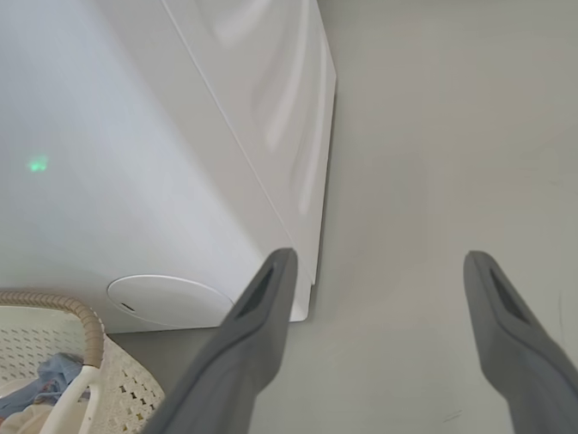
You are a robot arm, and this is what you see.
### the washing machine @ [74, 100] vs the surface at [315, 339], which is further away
the surface at [315, 339]

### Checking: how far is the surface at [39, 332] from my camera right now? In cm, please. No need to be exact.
42 cm

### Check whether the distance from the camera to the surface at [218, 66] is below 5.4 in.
no

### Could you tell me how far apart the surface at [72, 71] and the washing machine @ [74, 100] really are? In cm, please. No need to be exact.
2 cm

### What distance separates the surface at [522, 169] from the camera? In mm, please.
446 mm

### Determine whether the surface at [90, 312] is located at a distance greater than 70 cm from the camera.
no

